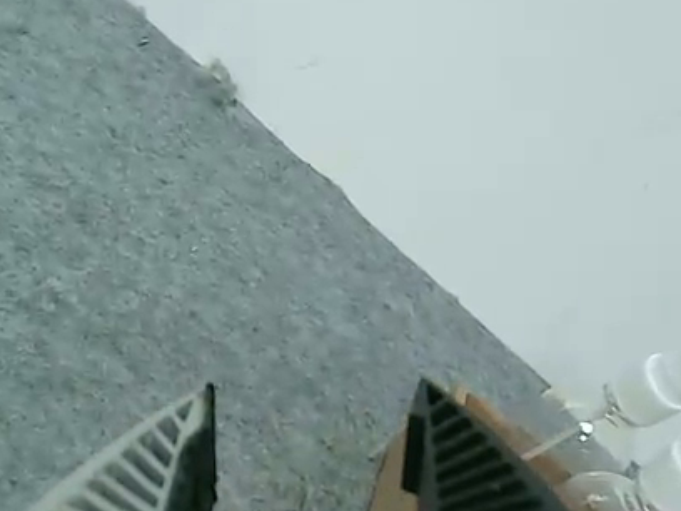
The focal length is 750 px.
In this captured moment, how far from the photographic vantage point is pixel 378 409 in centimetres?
37.6

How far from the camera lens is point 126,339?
11.87 inches

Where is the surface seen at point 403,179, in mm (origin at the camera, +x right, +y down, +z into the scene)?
(42, -50, 513)

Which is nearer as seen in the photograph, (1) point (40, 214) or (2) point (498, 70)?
(1) point (40, 214)

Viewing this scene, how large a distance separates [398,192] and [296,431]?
0.232 metres

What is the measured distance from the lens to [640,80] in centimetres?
43.9

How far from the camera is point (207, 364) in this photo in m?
0.321

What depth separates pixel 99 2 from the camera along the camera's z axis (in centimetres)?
47.5

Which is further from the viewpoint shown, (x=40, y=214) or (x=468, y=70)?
(x=468, y=70)

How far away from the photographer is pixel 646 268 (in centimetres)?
47.8

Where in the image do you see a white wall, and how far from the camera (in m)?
(528, 97), 0.463 m

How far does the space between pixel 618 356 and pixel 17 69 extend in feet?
1.318

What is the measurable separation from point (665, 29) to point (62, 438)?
36.8cm

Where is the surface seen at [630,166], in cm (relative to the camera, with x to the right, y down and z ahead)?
(17.0, -5.2, 45.8)

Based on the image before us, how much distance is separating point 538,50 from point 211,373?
0.894 ft

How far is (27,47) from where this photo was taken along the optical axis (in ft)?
1.298

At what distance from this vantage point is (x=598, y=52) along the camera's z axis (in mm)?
441
